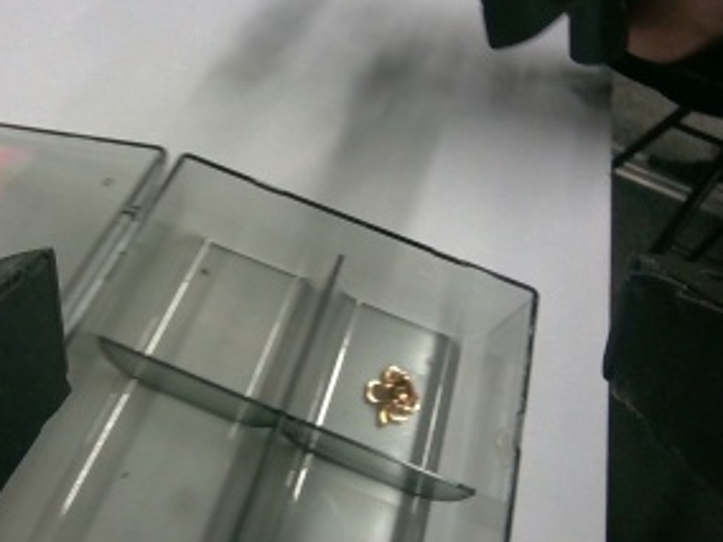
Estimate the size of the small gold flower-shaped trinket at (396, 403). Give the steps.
Real span ≈ 1.6 cm
Edge pixels: (382, 376), (404, 419)
Apparent span = √((404 − 382)² + (419 − 376)²) = 48 px
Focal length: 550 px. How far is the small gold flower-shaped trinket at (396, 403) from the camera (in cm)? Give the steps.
Distance = focal length × real span / apparent span = 550 × 1.6 / 48 = 18.3 cm
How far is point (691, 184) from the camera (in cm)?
106.5
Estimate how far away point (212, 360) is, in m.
0.19
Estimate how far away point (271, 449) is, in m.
0.17
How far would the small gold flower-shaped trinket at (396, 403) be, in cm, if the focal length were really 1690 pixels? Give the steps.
Distance = focal length × real span / apparent span = 1690 × 1.6 / 48 = 56.3 cm
